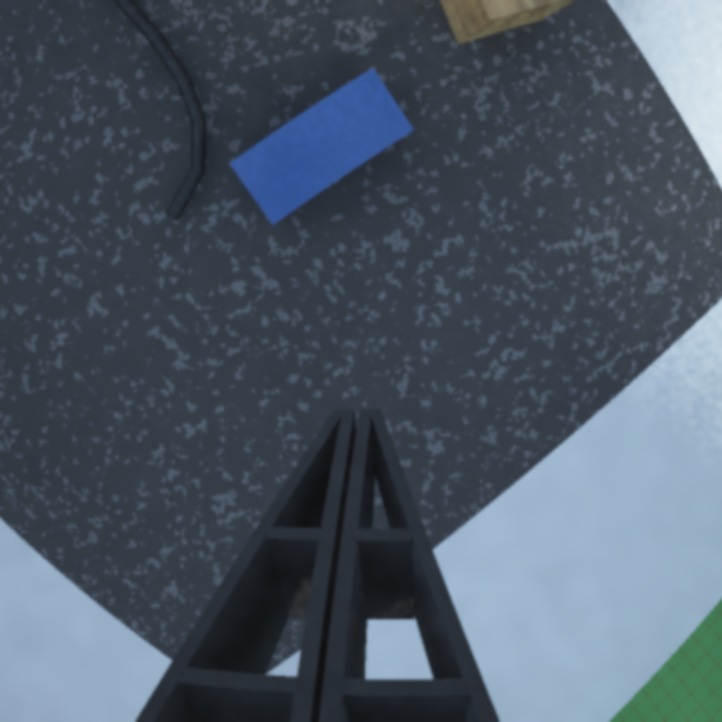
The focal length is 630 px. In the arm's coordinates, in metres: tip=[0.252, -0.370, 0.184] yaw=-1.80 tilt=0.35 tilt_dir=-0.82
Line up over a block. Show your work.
Block: pixel (321, 146)
Spot straight below the gripper: (323, 306)
Offset right in the image ≈ 0.000 m
Offset up in the image ≈ 0.050 m
Image right, in the arm's axes = (cos(yaw), sin(yaw)) = (cos(-1.80), sin(-1.80)) = (-0.227, -0.974)
Image up, in the arm's axes = (-sin(yaw), cos(yaw)) = (0.974, -0.227)
Move = offset right × image right + offset up × image up = 0.000 × (-0.227, -0.974) + 0.050 × (0.974, -0.227) = (0.049, -0.011) m
New position = tip + move = (0.252, -0.370) + (0.049, -0.011) = (0.301, -0.381) m
Distance to move = √(0.049² + (-0.011)²) = 0.050 m
Lined up already (within 0.02 m)? 0.050 ≥ 0.02, so no
